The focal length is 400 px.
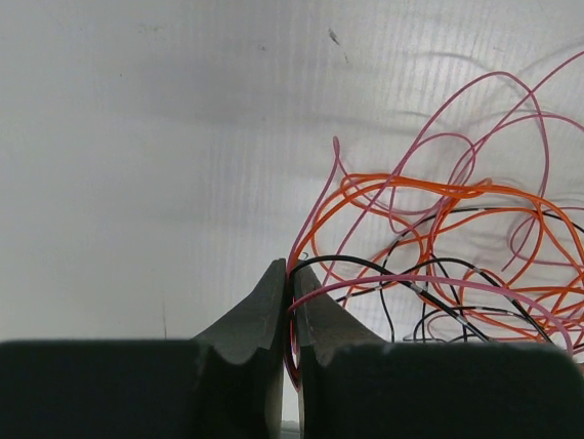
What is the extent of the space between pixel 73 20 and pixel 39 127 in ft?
0.20

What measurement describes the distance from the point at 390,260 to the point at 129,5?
186 millimetres

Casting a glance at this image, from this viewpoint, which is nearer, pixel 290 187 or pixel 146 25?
pixel 146 25

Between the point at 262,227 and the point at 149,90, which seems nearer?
the point at 149,90

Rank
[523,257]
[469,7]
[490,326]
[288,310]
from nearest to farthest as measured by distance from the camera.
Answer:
[288,310], [469,7], [523,257], [490,326]

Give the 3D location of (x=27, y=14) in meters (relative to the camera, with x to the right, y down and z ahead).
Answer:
(-0.126, -0.097, 0.186)

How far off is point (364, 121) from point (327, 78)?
28 mm

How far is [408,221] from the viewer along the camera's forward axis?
0.723ft

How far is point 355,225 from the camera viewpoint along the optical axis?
0.736 feet

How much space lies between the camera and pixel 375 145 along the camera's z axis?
0.666 feet

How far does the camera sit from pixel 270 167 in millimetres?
213

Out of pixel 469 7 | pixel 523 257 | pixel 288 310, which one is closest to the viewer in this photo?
pixel 288 310

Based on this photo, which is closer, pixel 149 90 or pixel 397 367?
pixel 397 367

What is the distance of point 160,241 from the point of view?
0.24 meters

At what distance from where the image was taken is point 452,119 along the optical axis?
0.639 feet

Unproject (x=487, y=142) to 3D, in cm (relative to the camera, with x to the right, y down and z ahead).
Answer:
(9.6, -3.8, 19.8)

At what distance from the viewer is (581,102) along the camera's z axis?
0.19 meters

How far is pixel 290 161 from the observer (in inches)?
8.27

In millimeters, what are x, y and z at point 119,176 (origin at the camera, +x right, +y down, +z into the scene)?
(-97, -24, 221)

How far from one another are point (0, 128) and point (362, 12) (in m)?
0.20

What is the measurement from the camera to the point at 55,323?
27.4 cm

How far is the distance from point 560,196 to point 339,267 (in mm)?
125

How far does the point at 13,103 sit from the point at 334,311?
20.8 cm
